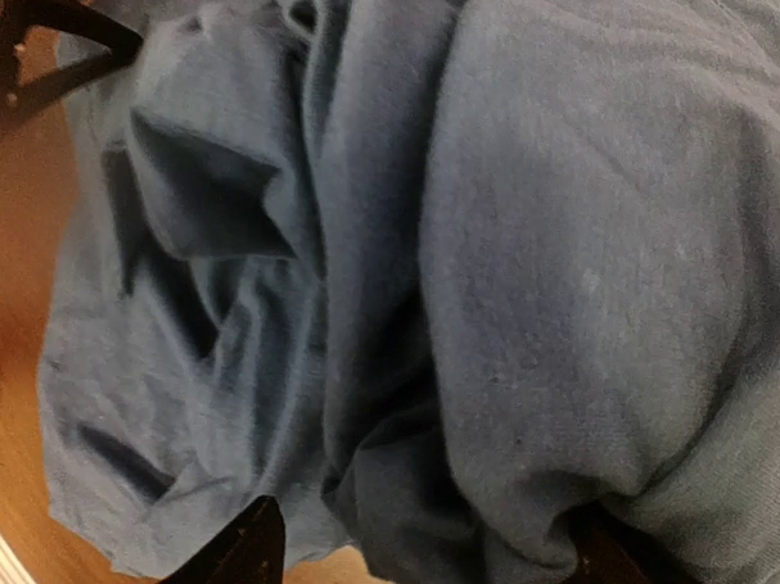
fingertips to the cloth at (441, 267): 60 millimetres
